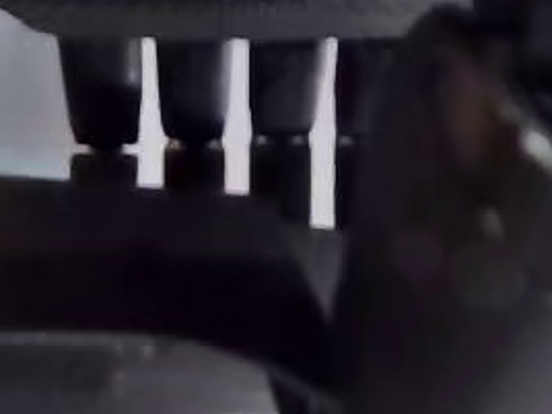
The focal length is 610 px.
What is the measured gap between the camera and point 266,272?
87mm

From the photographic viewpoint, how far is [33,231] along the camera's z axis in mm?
85

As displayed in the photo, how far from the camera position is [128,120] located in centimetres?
13.1

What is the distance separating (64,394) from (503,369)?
56mm

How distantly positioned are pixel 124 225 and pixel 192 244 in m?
0.01

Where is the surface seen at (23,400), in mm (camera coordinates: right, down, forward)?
(-35, 27, 82)

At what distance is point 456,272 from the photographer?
5.8cm

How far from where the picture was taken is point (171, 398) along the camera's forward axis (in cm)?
8.4

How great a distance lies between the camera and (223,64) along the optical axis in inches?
5.05

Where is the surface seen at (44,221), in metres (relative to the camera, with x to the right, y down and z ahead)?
(-0.034, 0.002, 0.087)

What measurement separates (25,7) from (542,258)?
0.05 m

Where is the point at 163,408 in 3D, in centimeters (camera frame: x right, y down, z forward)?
(-1.6, 2.8, 8.4)

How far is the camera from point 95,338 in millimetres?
76

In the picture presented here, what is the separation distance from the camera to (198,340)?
78 millimetres

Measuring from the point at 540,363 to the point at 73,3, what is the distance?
0.05 meters

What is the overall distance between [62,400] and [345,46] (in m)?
0.09

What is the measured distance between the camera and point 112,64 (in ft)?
0.40

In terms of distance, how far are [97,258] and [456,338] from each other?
0.05m
